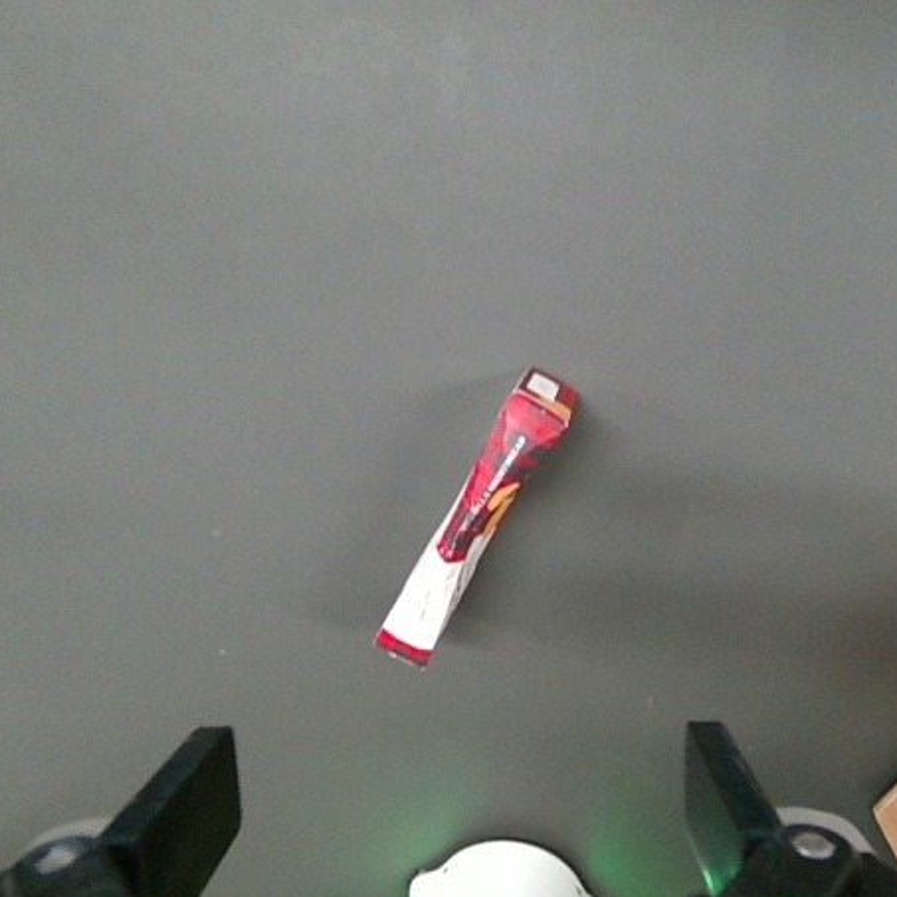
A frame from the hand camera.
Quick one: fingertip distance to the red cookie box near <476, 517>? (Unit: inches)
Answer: 14.3
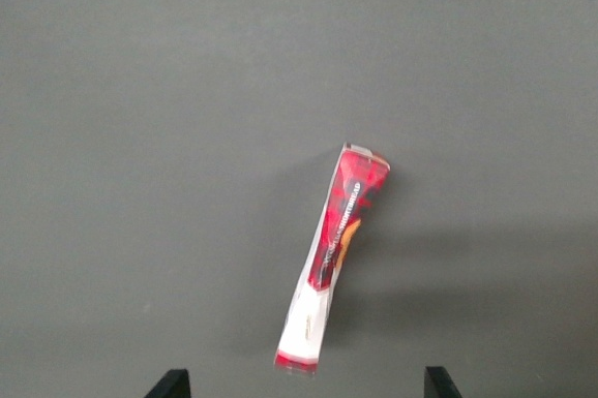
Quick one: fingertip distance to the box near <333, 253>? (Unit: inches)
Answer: 8.0
